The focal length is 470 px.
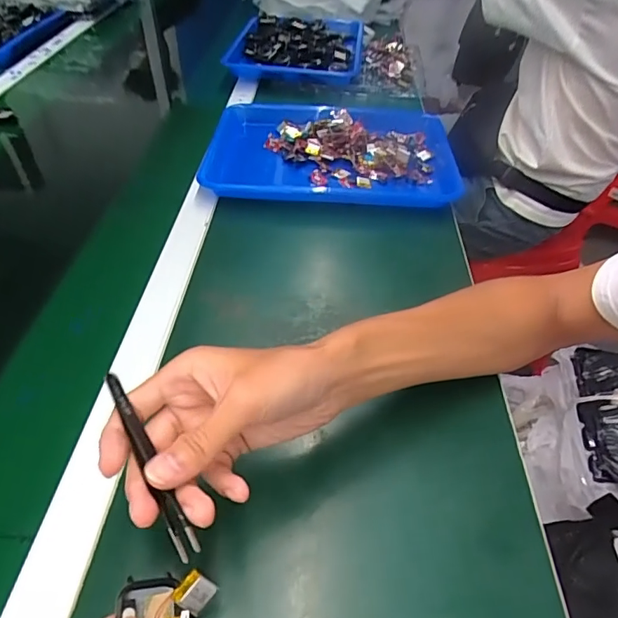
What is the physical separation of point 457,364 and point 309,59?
0.71 metres

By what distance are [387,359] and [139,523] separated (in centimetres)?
18.3

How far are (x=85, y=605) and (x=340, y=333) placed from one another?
231mm

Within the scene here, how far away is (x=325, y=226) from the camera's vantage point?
0.58 meters

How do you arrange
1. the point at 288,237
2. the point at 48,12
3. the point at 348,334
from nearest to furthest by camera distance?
the point at 348,334
the point at 288,237
the point at 48,12

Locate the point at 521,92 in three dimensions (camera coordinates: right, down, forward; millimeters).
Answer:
(386, -394, 860)

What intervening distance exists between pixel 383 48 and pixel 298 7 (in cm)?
27.2

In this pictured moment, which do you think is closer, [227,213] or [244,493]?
[244,493]

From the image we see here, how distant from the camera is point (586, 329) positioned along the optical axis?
379 millimetres

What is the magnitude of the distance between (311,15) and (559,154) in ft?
2.03

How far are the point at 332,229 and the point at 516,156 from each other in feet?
1.67

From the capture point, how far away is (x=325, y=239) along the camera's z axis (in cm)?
56.1

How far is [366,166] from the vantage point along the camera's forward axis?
647 millimetres

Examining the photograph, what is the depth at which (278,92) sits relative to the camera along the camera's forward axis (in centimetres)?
87.3

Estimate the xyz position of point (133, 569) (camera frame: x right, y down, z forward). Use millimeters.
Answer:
(-115, 172, 313)

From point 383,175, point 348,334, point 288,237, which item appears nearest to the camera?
point 348,334

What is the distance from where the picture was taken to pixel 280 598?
29.2 cm

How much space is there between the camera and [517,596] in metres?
0.29

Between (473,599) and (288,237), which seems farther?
(288,237)

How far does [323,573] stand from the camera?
304mm

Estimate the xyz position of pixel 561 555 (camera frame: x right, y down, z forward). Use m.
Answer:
(0.222, 0.217, 0.418)

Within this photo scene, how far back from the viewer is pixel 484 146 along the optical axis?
103.1cm

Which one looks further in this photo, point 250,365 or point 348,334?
point 348,334
